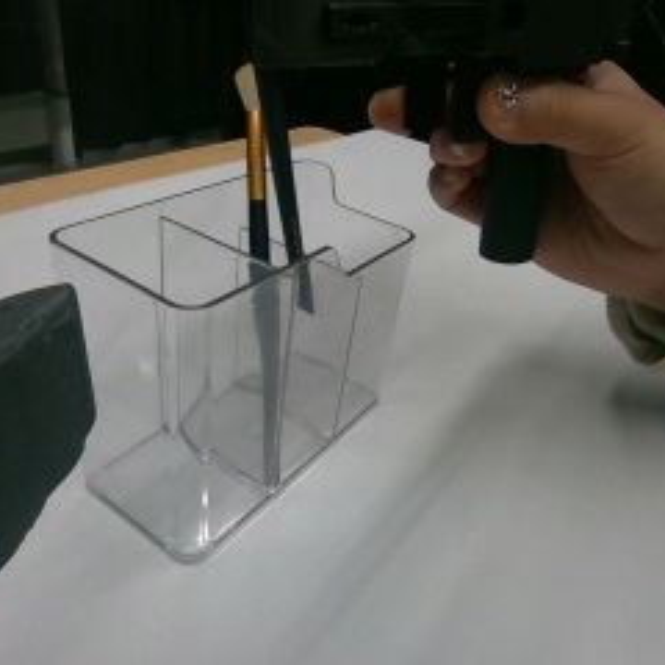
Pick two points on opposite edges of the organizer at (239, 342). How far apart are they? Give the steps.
Real size ≈ 11.5 cm
Edges: (205, 188), (282, 486)
Apparent size = √((282 - 205)² + (486 - 188)²) = 308 px
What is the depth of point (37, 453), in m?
0.074
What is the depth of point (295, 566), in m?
0.207
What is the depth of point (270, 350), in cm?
18.3
